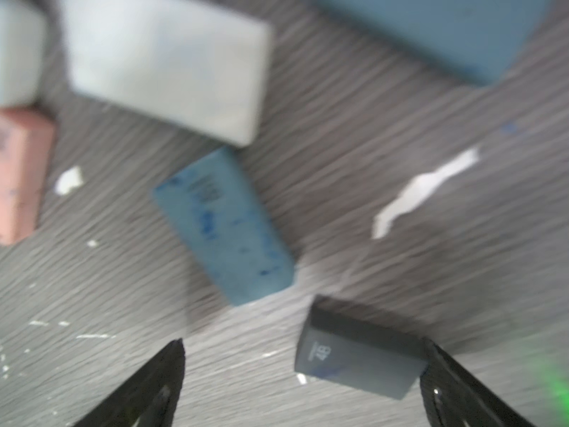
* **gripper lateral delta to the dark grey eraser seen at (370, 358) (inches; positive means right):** 1
